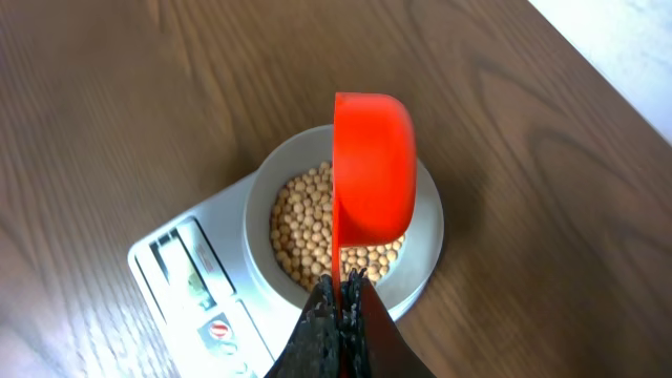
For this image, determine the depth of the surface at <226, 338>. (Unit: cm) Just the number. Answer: 24.1
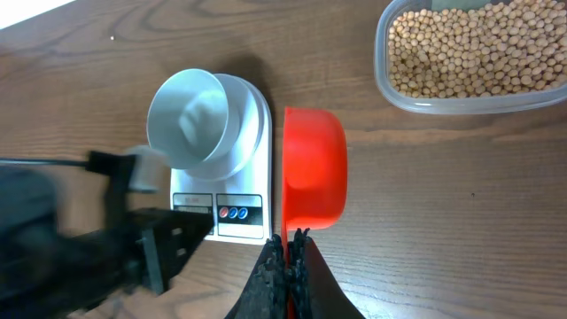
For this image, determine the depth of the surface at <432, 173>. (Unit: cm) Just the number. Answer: 30.3
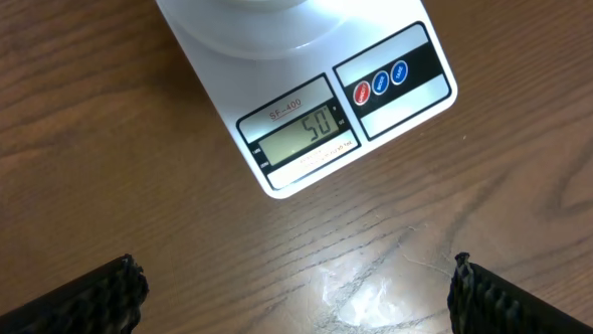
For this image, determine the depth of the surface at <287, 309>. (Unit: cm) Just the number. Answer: 24.5
